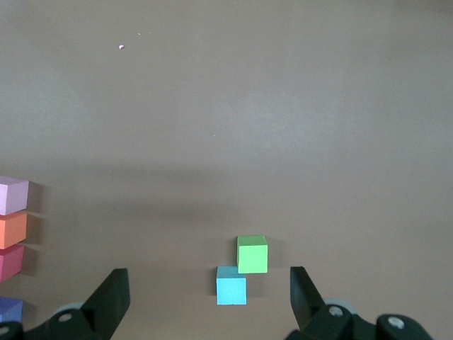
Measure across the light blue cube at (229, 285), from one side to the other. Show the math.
True span: about 6.0 cm
Opposite edges: (216, 285), (245, 285)
Span in the image = 245 - 216 = 29 px
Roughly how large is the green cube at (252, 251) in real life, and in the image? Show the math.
True span: about 7.6 cm
Opposite edges: (252, 236), (252, 273)
Span in the image = 273 - 236 = 37 px
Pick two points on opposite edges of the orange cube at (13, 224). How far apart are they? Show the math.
True span: about 6.6 cm
Opposite edges: (13, 213), (13, 244)
Span in the image = 244 - 213 = 31 px
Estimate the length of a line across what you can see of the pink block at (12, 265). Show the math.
True span: about 6.6 cm
Opposite edges: (12, 246), (12, 276)
Span in the image = 276 - 246 = 30 px
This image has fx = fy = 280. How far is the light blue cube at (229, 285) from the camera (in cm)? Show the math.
Depth = focal length * true span / span in the image = 280 * 6.0 / 29 = 57.9 cm
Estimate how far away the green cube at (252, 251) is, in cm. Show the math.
Depth = focal length * true span / span in the image = 280 * 7.6 / 37 = 57.5 cm
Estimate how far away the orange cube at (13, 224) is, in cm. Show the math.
Depth = focal length * true span / span in the image = 280 * 6.6 / 31 = 59.6 cm
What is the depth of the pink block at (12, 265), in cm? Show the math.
Depth = focal length * true span / span in the image = 280 * 6.6 / 30 = 61.6 cm
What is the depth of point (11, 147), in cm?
59.0
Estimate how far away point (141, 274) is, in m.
0.620
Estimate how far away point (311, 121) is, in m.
0.587
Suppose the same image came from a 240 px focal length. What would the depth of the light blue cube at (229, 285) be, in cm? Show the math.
Depth = focal length * true span / span in the image = 240 * 6.0 / 29 = 49.7 cm
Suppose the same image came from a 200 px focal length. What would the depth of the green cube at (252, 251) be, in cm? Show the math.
Depth = focal length * true span / span in the image = 200 * 7.6 / 37 = 41.1 cm
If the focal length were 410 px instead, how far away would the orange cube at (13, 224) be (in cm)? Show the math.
Depth = focal length * true span / span in the image = 410 * 6.6 / 31 = 87.3 cm
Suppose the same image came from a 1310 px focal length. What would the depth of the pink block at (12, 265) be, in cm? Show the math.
Depth = focal length * true span / span in the image = 1310 * 6.6 / 30 = 288.2 cm
